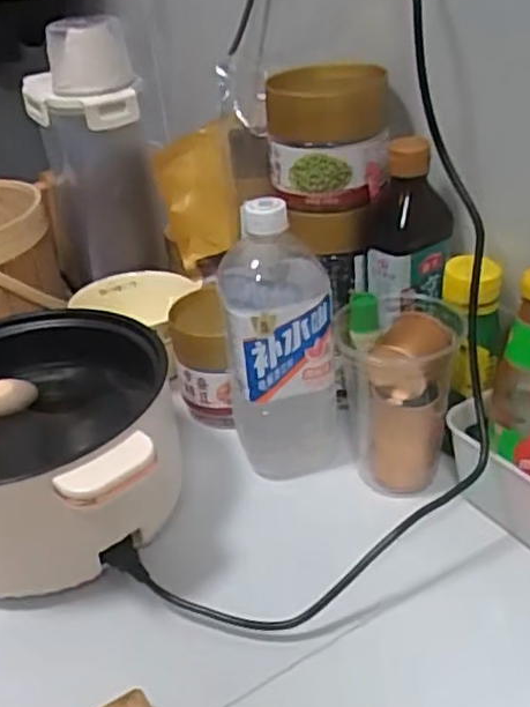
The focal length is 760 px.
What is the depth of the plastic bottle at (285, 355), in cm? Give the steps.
Edges: (262, 197), (298, 477)
Actual size: about 22.3 cm
Size in pixels = sqrt((298 - 262)^2 + (477 - 197)^2) = 282 px
Depth = focal length * actual size / size in pixels = 760 * 22.3 / 282 = 60.1 cm
